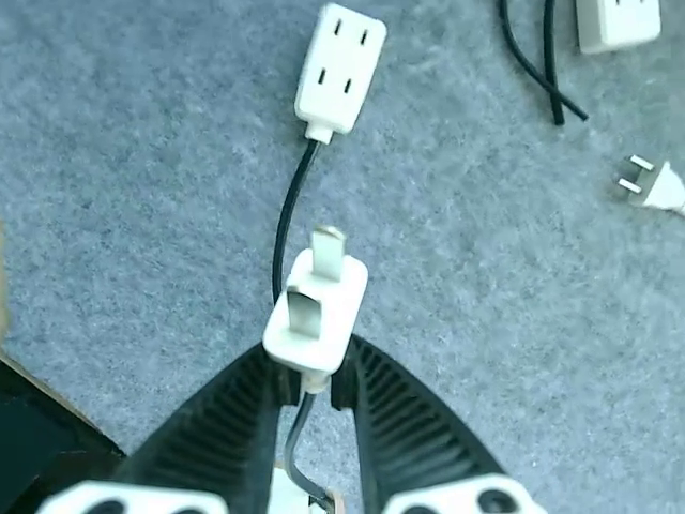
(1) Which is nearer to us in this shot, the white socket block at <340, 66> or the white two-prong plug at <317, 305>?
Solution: Between the white socket block at <340, 66> and the white two-prong plug at <317, 305>, the lens is nearest to the white two-prong plug.
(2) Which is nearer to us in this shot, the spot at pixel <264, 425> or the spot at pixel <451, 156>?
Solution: Between the spot at pixel <264, 425> and the spot at pixel <451, 156>, the lens is nearest to the spot at pixel <264, 425>.
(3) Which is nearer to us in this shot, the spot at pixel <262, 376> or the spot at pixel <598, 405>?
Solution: Between the spot at pixel <262, 376> and the spot at pixel <598, 405>, the lens is nearest to the spot at pixel <262, 376>.
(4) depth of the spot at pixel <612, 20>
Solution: The spot at pixel <612, 20> sits 21.3 cm from the camera.
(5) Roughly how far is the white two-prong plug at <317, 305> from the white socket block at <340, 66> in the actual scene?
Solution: The straight-line distance between the white two-prong plug at <317, 305> and the white socket block at <340, 66> is 13.5 cm.
